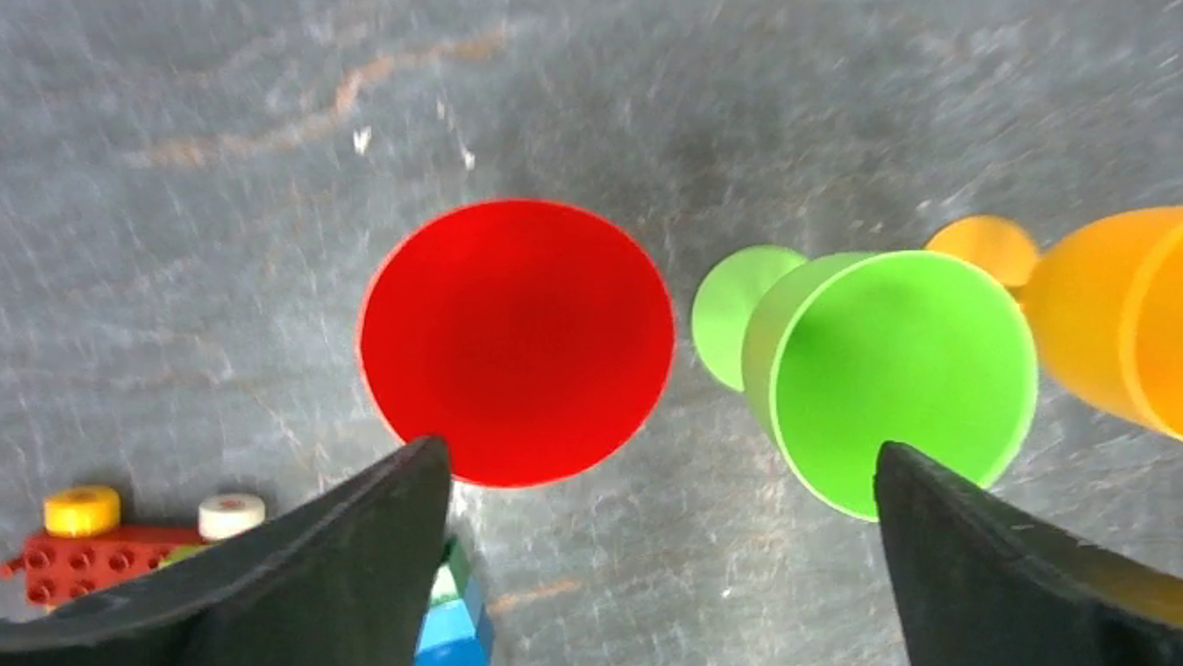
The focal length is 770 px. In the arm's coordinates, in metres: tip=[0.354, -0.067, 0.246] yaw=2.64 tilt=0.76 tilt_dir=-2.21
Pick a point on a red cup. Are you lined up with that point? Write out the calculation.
Red cup: at (516, 343)
Spot straight below the gripper: (636, 396)
Gap right in the picture ≈ -0.034 m
Gap up in the picture ≈ 0.014 m
Picture right, in the arm's axes = (cos(yaw), sin(yaw)) = (cos(2.64), sin(2.64)) = (-0.877, 0.481)
Picture up, in the arm's axes = (-sin(yaw), cos(yaw)) = (-0.481, -0.877)
Move = gap right × picture right + gap up × picture up = -0.034 × (-0.877, 0.481) + 0.014 × (-0.481, -0.877) = (0.023, -0.029) m
Goal = tip + move = (0.354, -0.067) + (0.023, -0.029) = (0.377, -0.096) m
Length of the move = √(0.023² + (-0.029)²) = 0.037 m
Lined up (within 0.02 m)? 0.037 ≥ 0.02, so no
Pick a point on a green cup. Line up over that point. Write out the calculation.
Green cup: at (887, 347)
Spot straight below the gripper: (636, 396)
Gap right in the picture ≈ 0.103 m
Gap up in the picture ≈ 0.004 m
Picture right, in the arm's axes = (cos(yaw), sin(yaw)) = (cos(2.64), sin(2.64)) = (-0.877, 0.481)
Picture up, in the arm's axes = (-sin(yaw), cos(yaw)) = (-0.481, -0.877)
Move = gap right × picture right + gap up × picture up = 0.103 × (-0.877, 0.481) + 0.004 × (-0.481, -0.877) = (-0.092, 0.046) m
Goal = tip + move = (0.354, -0.067) + (-0.092, 0.046) = (0.262, -0.021) m
Length of the move = √((-0.092)² + 0.046²) = 0.103 m
Lined up before the move (within 0.02 m)? 0.103 ≥ 0.02, so no
